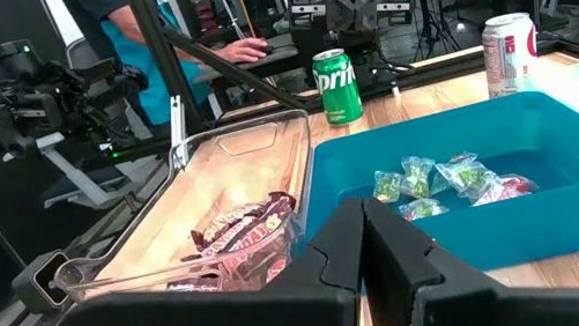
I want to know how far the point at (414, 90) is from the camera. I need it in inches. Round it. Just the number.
27

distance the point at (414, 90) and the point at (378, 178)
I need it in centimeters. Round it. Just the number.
33

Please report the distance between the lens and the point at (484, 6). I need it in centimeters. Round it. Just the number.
329

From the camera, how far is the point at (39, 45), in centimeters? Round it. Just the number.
219

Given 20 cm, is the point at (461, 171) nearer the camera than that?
No.

